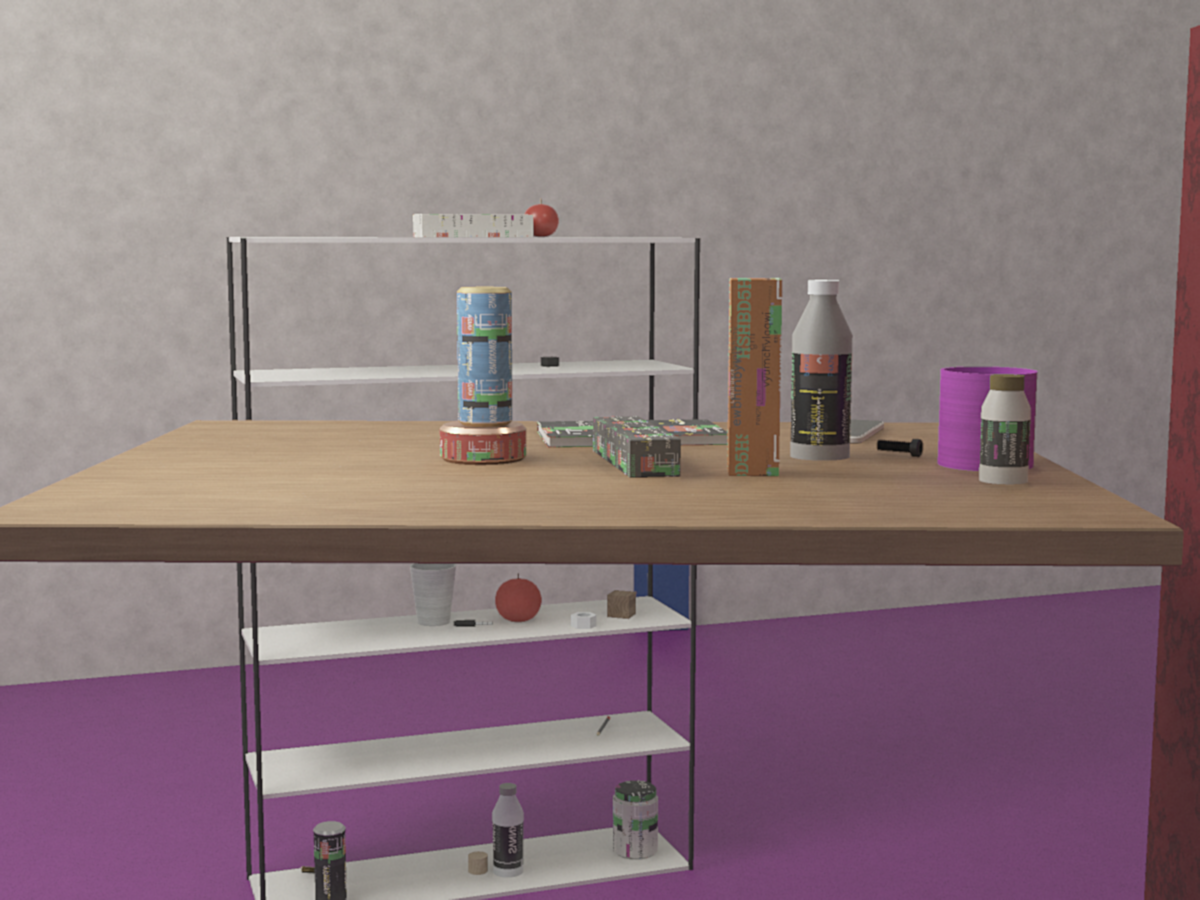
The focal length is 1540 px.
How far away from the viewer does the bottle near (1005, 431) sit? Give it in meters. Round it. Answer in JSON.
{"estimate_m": 1.4}

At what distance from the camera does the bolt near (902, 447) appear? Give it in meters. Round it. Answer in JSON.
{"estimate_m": 1.5}

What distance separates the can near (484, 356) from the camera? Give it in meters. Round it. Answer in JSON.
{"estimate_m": 1.5}

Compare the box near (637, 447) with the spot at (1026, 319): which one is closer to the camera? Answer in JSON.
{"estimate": "box near (637, 447)"}

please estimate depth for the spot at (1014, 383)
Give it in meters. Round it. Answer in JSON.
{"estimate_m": 1.4}

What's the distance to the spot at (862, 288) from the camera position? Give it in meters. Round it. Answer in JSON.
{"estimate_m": 4.5}

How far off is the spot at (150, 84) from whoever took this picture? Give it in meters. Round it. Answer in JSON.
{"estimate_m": 3.8}

